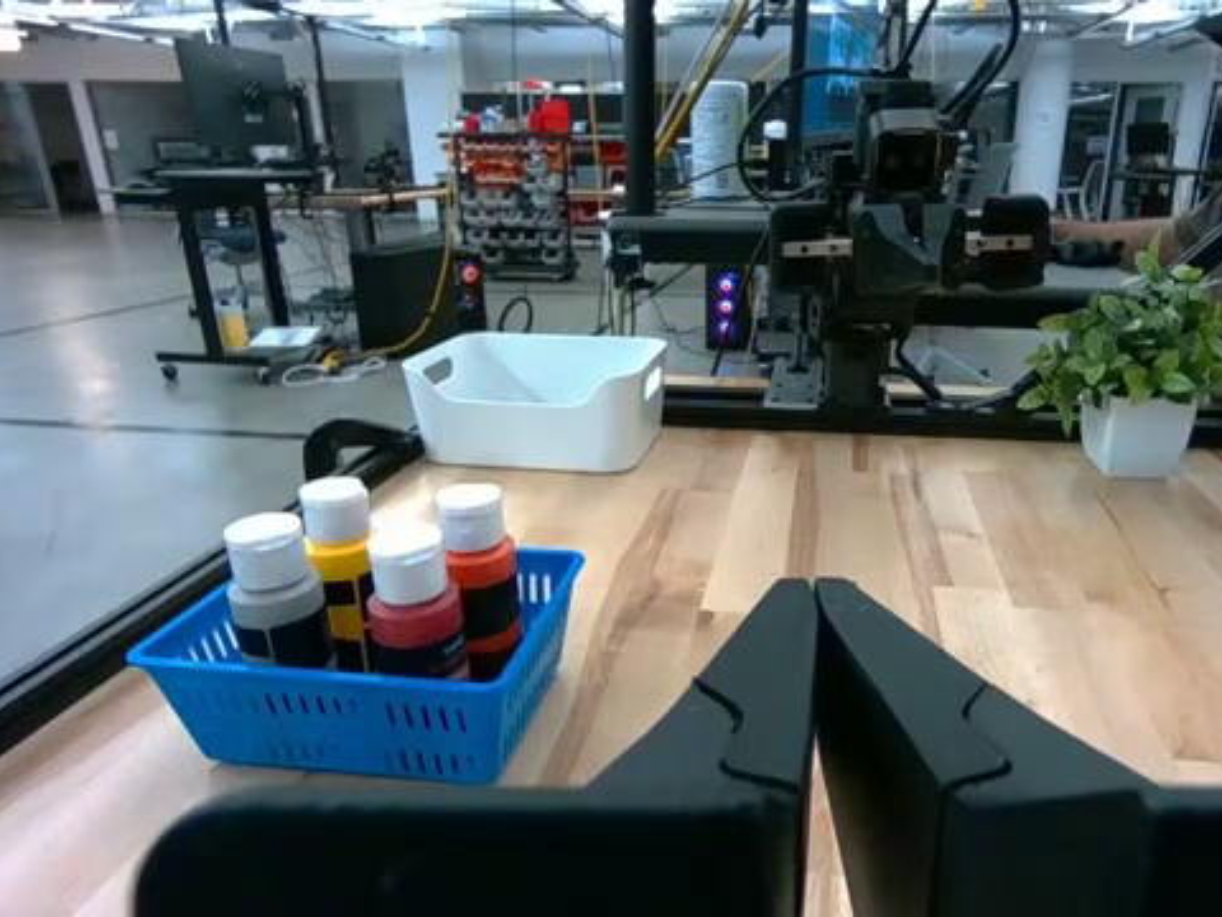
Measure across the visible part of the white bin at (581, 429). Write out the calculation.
Physical size ≈ 19.7 cm
Edge pixels: (412, 395), (661, 407)
Size in the image = sqrt((661 - 412)^2 + (407 - 395)^2) = 249 px
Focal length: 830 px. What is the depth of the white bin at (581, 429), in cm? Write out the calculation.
Depth = focal length * physical size / size in the image = 830 * 19.7 / 249 = 65.7 cm
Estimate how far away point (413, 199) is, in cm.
434.7
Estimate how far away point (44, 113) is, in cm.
467.8
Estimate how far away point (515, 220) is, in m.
4.539
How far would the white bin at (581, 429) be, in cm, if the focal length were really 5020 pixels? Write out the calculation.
Depth = focal length * physical size / size in the image = 5020 * 19.7 / 249 = 397.2 cm
